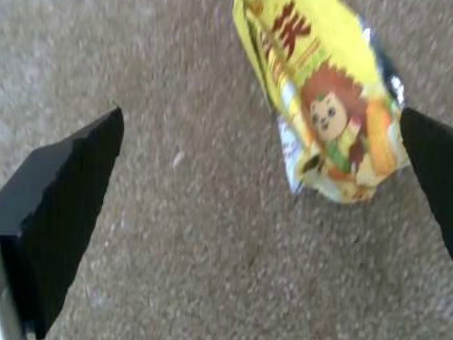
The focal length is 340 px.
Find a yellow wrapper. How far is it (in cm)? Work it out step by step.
Pixel: (313, 56)
Endpoints: (263, 88), (376, 49)
Apparent size = √((376 − 263)² + (88 − 49)²) = 120 px
Physical size ≈ 5.6 cm
Distance from the camera = focal length × physical size ÷ apparent size = 340 × 5.6 ÷ 120 = 15.9 cm
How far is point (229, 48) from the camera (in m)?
0.187
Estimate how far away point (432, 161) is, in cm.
10.4
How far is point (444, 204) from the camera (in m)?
0.099
